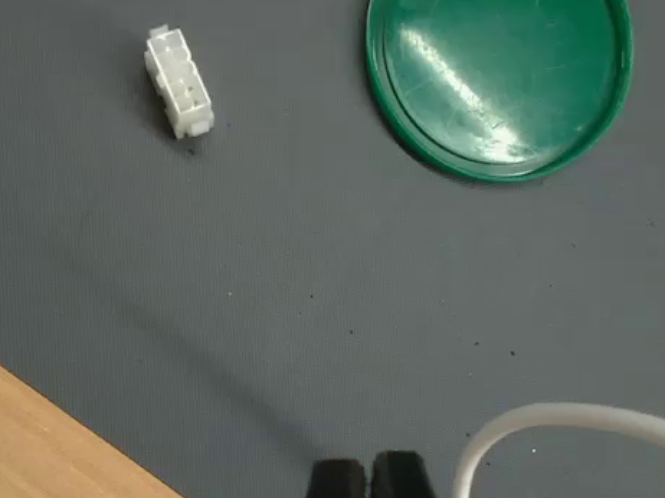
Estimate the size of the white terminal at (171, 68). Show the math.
True size ≈ 3.2 cm
Edges: (155, 29), (199, 134)
Size in the image = √((199 - 155)² + (134 - 29)²) = 114 px
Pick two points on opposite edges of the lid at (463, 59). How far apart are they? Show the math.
True size ≈ 8.4 cm
Edges: (367, 59), (631, 59)
Size in the image = 631 - 367 = 264 px
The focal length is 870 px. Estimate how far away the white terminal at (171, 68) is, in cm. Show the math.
Depth = focal length × true size / size in the image = 870 × 3.2 / 114 = 24.4 cm
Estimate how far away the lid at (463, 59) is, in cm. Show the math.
Depth = focal length × true size / size in the image = 870 × 8.4 / 264 = 27.7 cm
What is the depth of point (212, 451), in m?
0.254
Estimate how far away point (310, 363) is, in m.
0.259
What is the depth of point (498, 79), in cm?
27.2
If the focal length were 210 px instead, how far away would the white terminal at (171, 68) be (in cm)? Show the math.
Depth = focal length × true size / size in the image = 210 × 3.2 / 114 = 5.9 cm
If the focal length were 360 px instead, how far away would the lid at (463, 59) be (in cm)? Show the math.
Depth = focal length × true size / size in the image = 360 × 8.4 / 264 = 11.5 cm
